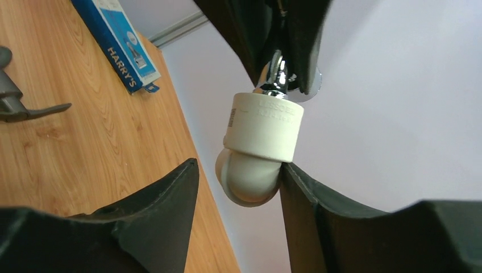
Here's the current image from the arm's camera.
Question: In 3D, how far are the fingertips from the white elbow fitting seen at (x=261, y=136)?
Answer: 1.6 in

